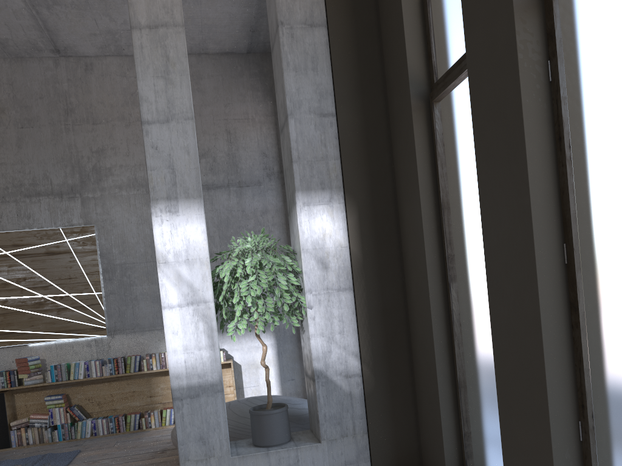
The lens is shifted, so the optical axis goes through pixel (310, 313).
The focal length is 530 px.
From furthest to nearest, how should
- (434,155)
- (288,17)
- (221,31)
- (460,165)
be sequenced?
(221,31) → (288,17) → (434,155) → (460,165)

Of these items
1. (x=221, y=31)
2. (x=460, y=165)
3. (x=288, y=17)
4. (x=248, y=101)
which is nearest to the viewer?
(x=460, y=165)

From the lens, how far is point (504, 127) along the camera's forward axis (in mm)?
2809

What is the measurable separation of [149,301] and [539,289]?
584 cm

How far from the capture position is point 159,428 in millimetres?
7181

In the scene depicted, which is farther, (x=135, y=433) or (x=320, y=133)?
(x=135, y=433)

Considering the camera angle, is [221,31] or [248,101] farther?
[248,101]

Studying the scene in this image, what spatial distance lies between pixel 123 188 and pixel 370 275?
4.45 meters

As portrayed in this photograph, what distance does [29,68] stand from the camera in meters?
7.10

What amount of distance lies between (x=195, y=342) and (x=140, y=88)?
201 cm

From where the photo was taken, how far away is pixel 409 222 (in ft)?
13.9

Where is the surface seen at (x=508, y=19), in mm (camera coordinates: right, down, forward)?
(992, -1474, 2672)

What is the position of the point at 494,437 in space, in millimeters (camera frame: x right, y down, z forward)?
(1269, 864, 3689)

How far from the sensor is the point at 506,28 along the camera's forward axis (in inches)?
106

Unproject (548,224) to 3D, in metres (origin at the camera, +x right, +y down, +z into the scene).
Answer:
(1.19, -0.44, 2.68)

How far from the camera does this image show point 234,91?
7.58 meters

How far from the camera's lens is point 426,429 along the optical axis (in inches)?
172

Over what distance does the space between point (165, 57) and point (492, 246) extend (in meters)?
2.91

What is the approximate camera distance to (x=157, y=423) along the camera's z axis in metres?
7.20

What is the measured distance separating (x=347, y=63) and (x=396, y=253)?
1.62 metres

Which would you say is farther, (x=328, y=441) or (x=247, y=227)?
(x=247, y=227)

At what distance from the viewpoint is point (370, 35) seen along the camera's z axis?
14.5ft

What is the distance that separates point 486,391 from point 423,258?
1.08 metres
